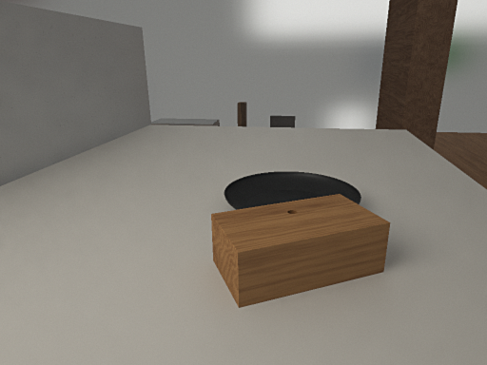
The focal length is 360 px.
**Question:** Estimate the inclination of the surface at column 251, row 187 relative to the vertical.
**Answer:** 62 degrees.

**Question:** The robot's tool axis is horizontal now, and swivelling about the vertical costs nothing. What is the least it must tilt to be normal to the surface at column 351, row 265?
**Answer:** 0 degrees.

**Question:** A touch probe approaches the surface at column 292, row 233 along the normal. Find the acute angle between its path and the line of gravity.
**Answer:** 0 degrees.

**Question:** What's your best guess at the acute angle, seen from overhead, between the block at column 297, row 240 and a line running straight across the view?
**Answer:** 20 degrees.

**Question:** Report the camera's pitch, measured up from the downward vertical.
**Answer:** 71 degrees.

